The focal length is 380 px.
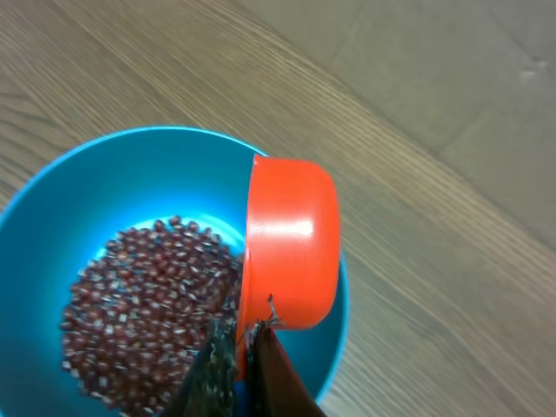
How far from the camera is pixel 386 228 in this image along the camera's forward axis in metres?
0.340

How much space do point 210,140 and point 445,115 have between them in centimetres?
25.7

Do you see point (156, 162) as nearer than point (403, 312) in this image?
Yes

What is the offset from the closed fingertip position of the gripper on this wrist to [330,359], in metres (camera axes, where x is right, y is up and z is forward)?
(0.031, -0.035, 0.079)

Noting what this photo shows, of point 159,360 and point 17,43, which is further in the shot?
point 17,43

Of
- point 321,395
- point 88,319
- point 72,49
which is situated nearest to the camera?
point 321,395

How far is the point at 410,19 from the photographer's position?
33.3cm

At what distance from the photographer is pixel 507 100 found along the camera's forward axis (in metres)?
0.328

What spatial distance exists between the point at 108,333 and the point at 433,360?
0.780 ft

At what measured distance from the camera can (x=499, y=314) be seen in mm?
331

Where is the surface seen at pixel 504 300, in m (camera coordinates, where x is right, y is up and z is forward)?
(0.196, -0.080, 0.339)

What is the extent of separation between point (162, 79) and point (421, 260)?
0.288m

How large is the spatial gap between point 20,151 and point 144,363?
7.92 inches

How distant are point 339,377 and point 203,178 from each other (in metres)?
0.170

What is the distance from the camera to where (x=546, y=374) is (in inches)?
12.48

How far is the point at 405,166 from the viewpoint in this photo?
38.1cm

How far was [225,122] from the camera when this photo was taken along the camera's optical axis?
0.347 m

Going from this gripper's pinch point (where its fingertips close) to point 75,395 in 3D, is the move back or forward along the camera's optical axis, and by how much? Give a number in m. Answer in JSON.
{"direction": "forward", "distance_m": 0.086}

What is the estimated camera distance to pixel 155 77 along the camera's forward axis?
35.0 centimetres

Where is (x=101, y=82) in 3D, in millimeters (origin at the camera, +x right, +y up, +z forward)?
(-161, 115, 331)

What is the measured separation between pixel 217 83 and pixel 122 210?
18.9 cm

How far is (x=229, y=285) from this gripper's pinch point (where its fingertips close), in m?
0.140

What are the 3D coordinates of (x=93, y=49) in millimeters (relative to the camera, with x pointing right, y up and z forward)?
(-177, 152, 345)

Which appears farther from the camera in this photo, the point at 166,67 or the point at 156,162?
the point at 166,67

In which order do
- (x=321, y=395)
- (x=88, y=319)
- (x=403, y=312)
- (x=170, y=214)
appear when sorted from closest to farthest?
(x=321, y=395), (x=88, y=319), (x=170, y=214), (x=403, y=312)

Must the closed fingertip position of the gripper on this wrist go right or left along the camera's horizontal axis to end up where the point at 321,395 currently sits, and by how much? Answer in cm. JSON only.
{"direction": "right", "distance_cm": 2.5}

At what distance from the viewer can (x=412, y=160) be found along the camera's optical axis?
1.272 ft
